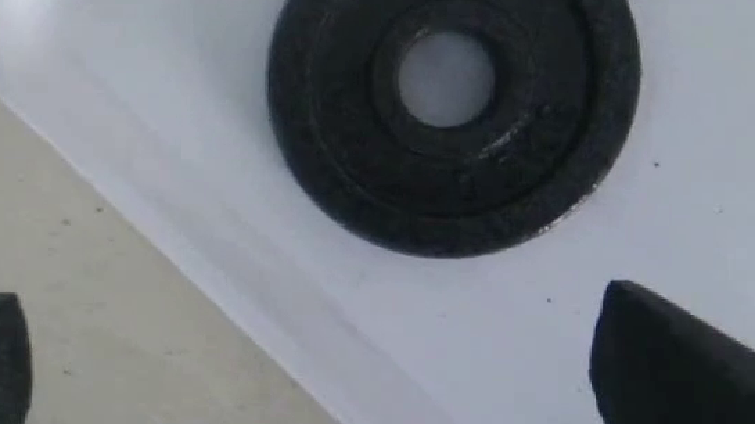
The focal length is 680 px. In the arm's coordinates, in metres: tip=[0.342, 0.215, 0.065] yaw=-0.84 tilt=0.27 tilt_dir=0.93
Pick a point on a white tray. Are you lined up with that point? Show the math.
White tray: at (219, 197)
Going straight down, the gripper lands at: (326, 252)
Offset right in the picture ≈ -0.031 m
Offset up in the picture ≈ 0.014 m
Picture right, in the arm's axes = (cos(yaw), sin(yaw)) = (cos(-0.84), sin(-0.84)) = (0.667, -0.745)
Picture up, in the arm's axes = (-sin(yaw), cos(yaw)) = (0.745, 0.667)
Move = offset right × picture right + offset up × picture up = -0.031 × (0.667, -0.745) + 0.014 × (0.745, 0.667) = (-0.010, 0.032) m
New position = tip + move = (0.342, 0.215) + (-0.010, 0.032) = (0.332, 0.247) m
Length of the move = √((-0.010)² + 0.032²) = 0.034 m
Lined up (within 0.02 m)? 0.034 ≥ 0.02, so no
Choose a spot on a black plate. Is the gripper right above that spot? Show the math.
Black plate: at (453, 183)
Going straight down, the gripper lands at: (326, 252)
Offset right in the picture ≈ 0.031 m
Offset up in the picture ≈ 0.022 m
Picture right, in the arm's axes = (cos(yaw), sin(yaw)) = (cos(-0.84), sin(-0.84)) = (0.667, -0.745)
Picture up, in the arm's axes = (-sin(yaw), cos(yaw)) = (0.745, 0.667)
Move = offset right × picture right + offset up × picture up = 0.031 × (0.667, -0.745) + 0.022 × (0.745, 0.667) = (0.037, -0.008) m
New position = tip + move = (0.342, 0.215) + (0.037, -0.008) = (0.379, 0.207) m
Length of the move = √(0.037² + (-0.008)²) = 0.038 m
Lined up (within 0.02 m)? 0.038 ≥ 0.02, so no
